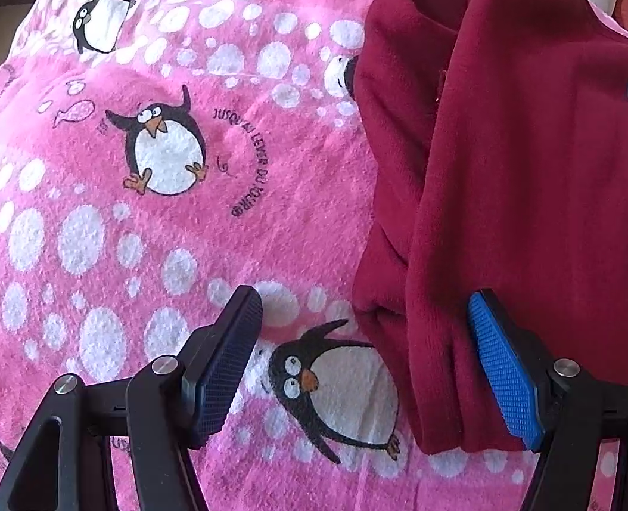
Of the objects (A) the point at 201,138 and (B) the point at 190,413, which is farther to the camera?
(A) the point at 201,138

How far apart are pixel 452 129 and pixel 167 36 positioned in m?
0.150

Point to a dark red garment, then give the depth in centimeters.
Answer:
(577, 186), 12.5 centimeters

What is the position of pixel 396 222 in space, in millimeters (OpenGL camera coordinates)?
(30, 12, -132)

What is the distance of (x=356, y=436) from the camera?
0.397 feet

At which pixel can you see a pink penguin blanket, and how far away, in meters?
(130,174), 0.125 meters

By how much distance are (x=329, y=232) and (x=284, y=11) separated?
0.119m

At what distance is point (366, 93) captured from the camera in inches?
5.53

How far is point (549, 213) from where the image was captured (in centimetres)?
12.2

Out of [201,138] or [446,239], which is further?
[201,138]

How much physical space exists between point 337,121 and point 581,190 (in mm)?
115

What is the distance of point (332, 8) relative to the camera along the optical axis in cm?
15.8

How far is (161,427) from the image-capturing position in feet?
0.209

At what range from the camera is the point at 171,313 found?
0.387 feet

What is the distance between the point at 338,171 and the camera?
151mm

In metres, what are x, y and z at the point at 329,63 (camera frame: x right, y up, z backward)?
(0.005, 0.092, -0.160)

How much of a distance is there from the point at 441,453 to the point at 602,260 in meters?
0.103

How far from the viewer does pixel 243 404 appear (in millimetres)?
116

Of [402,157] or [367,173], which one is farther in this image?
[367,173]
